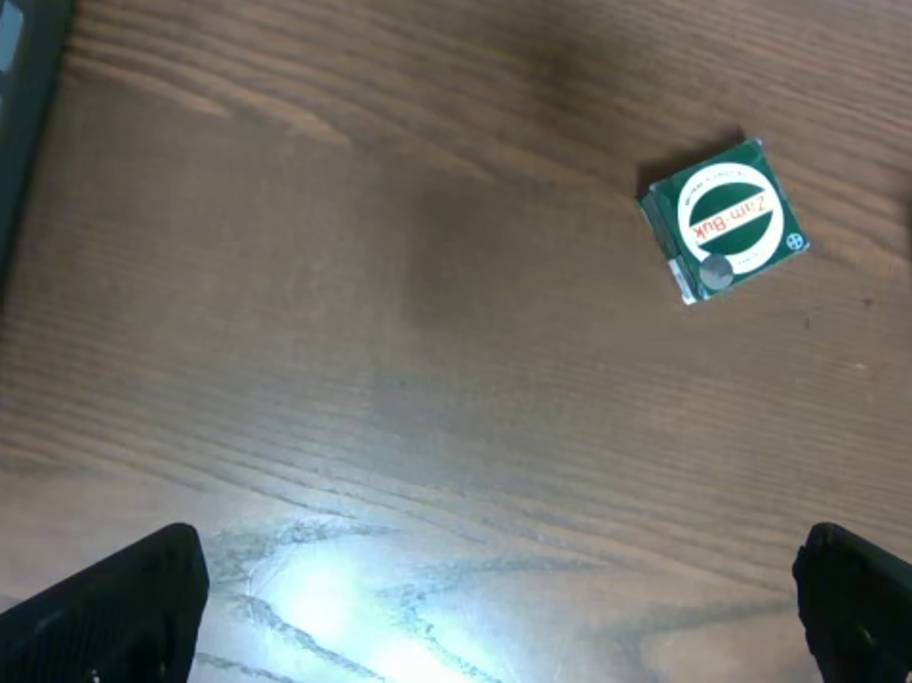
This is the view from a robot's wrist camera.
How far must I translate sideways so my jaws align with the green packet? Roughly is fine. right: 109 millimetres
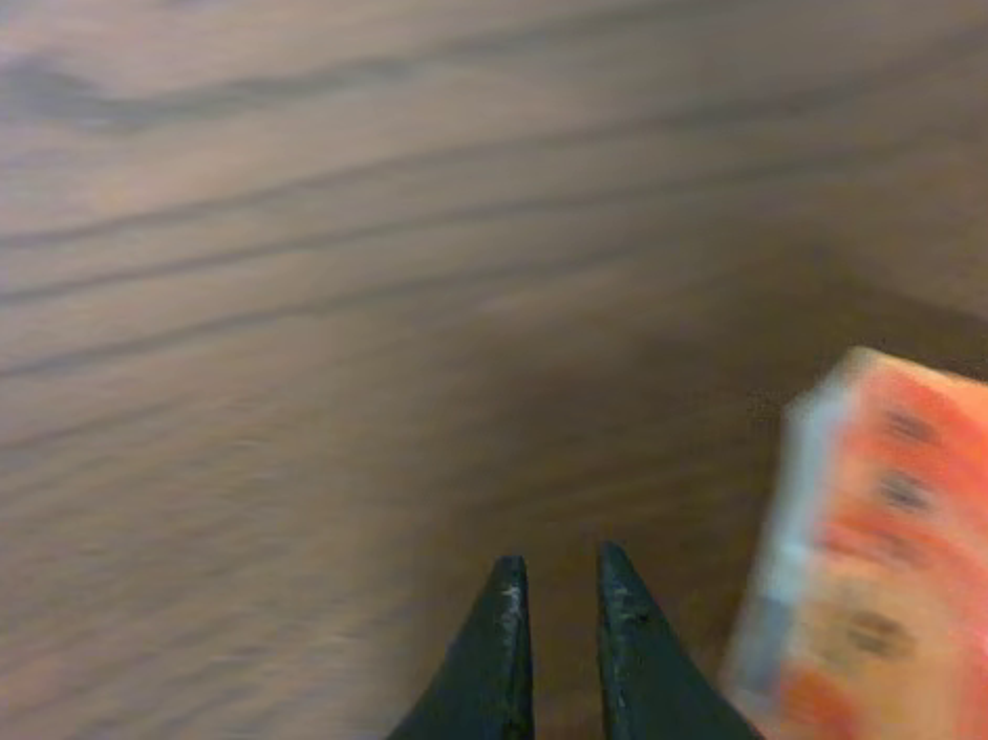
How far must I translate sideways so my jaws align with the snack bag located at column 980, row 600? Roughly is fine. right: 53 millimetres
